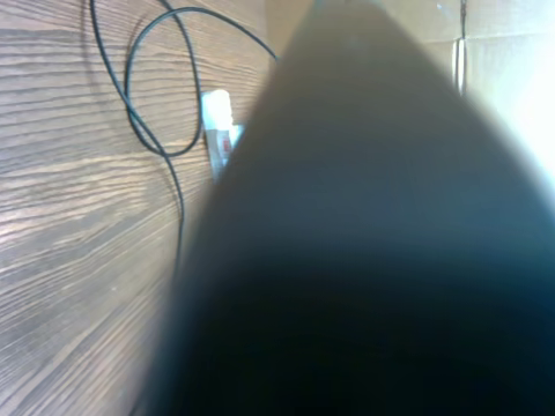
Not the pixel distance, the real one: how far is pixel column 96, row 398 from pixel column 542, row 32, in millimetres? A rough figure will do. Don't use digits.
Nine hundred eighty-one millimetres

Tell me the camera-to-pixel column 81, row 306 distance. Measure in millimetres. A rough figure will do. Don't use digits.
Three hundred eighty-one millimetres

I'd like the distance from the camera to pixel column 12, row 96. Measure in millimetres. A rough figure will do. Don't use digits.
Three hundred nineteen millimetres

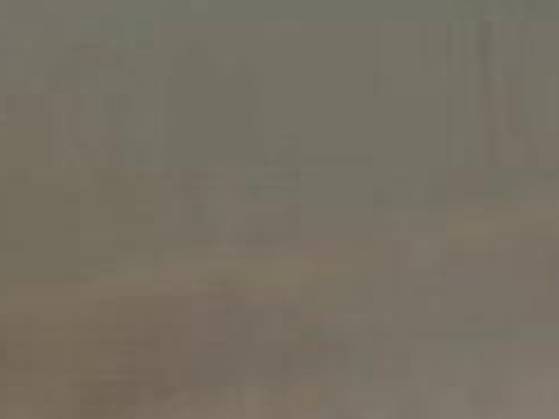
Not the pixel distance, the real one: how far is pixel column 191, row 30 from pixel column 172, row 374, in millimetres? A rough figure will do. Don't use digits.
Two hundred sixty millimetres

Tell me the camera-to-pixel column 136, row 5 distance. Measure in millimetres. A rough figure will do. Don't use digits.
Five hundred seventy-one millimetres

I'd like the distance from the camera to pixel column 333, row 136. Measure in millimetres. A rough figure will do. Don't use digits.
Six hundred four millimetres

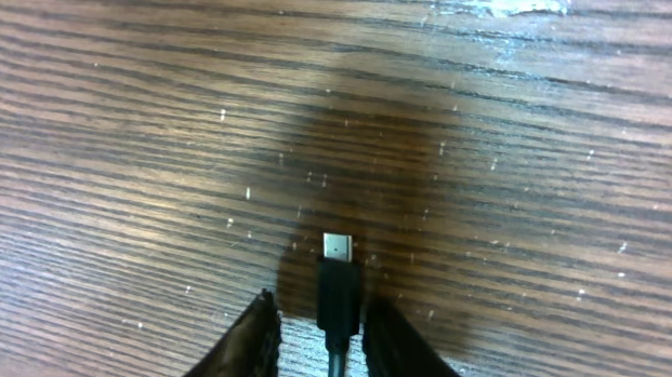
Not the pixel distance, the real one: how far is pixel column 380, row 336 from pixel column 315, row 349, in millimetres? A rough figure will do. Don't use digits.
Thirty-one millimetres

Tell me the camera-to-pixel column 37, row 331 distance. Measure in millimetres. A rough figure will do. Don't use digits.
One hundred twenty-four millimetres

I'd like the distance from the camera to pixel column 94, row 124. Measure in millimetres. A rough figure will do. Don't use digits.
One hundred six millimetres

